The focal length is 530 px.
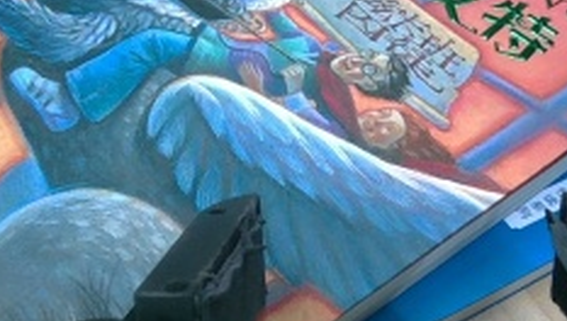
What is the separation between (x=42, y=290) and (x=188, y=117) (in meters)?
0.050

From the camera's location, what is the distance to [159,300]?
67 mm

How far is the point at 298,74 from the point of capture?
5.68 inches

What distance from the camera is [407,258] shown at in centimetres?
11.0

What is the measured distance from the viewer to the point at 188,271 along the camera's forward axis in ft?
0.237

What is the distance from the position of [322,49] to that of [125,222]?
0.070 m

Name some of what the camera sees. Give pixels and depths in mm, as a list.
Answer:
- cover (217,83): 142 mm

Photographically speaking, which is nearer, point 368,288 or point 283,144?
point 368,288

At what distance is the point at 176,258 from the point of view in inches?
2.98

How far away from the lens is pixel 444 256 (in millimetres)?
126

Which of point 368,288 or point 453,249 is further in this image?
point 453,249

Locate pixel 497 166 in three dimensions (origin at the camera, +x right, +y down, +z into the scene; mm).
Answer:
(52, 1, 122)

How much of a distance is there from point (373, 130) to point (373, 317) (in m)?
0.046

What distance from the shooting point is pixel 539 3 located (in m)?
0.159

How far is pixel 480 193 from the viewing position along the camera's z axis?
4.66 inches

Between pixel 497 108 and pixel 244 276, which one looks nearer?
pixel 244 276

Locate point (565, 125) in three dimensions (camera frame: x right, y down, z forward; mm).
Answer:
(73, -9, 129)

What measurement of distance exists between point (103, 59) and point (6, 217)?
1.88 inches
